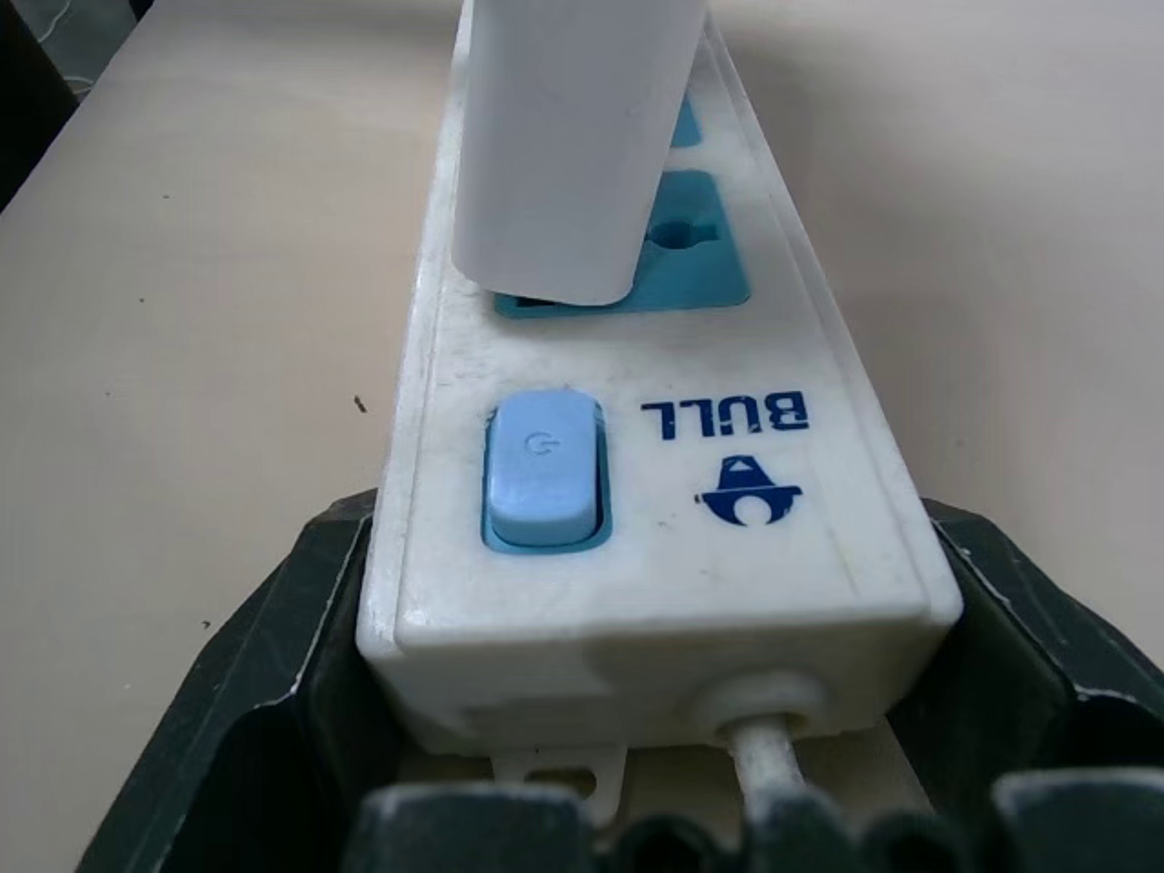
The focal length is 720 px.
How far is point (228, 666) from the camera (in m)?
0.06
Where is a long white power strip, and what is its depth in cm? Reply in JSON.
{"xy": [753, 577], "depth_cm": 6.4}
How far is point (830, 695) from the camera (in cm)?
7.0
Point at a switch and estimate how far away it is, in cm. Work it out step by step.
Position in the image: (542, 431)
Edges: (488, 468), (597, 468)
Size in pixels = 597 - 488 = 109 px
Real size ≈ 1.0 cm
Distance from the camera = focal length * real size / size in pixels = 720 * 1.0 / 109 = 6.6 cm
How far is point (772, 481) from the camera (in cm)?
7.0
